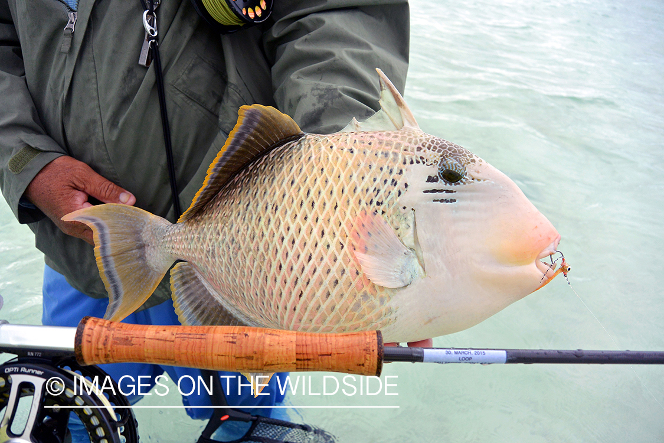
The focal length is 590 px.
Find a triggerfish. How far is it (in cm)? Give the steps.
Location: (333, 234)
Edges: (66, 218), (552, 225)
Span in the image = √((552 - 66)² + (225 - 218)²) = 486 px
True span ≈ 47.0 cm
Depth = focal length × true span / span in the image = 590 × 47.0 / 486 = 57.1 cm
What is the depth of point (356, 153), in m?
0.579
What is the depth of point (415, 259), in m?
0.551
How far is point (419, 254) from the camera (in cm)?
55.3
